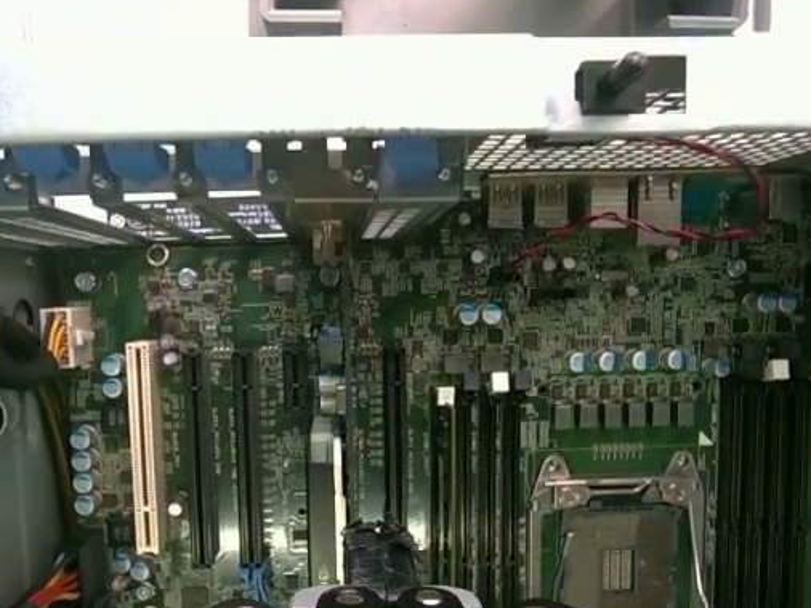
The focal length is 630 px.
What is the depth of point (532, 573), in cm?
27.0
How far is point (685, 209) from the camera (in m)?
0.252
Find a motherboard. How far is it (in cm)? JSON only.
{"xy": [497, 384], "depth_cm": 24.5}
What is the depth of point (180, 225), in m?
0.202
